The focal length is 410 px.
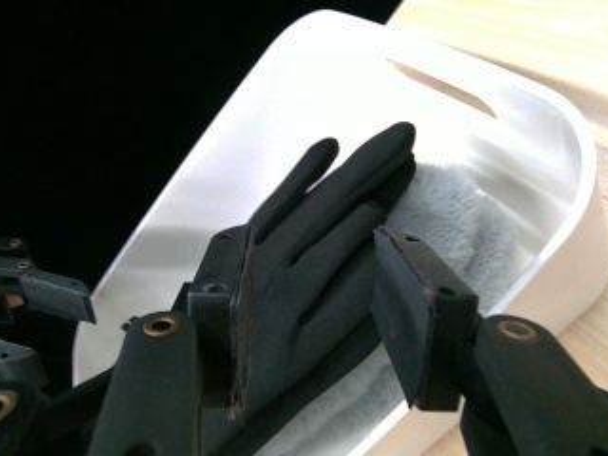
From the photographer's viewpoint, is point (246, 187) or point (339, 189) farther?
point (246, 187)

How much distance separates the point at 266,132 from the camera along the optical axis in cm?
27.4

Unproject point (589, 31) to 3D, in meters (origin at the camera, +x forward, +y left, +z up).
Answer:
(0.229, -0.150, 0.104)

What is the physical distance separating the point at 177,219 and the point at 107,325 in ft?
0.322

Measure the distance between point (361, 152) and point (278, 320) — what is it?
0.083m

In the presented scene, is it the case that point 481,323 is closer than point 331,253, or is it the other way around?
point 481,323

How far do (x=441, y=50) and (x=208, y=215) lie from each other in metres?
0.188

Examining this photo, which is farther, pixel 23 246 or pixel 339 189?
pixel 23 246

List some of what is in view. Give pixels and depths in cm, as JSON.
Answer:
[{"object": "grey fleecy cloth", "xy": [479, 219], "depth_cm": 17.6}]

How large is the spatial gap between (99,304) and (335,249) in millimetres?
209

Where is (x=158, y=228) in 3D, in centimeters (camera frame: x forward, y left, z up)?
(28.0, 10.2, -0.1)

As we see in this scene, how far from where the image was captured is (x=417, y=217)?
0.183 m

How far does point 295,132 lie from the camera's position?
0.285 m

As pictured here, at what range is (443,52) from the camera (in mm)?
159

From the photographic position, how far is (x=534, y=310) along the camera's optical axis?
0.133 metres

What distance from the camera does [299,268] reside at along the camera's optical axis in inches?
6.74

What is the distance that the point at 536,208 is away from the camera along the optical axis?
19.9cm

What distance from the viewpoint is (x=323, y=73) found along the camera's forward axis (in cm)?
26.0
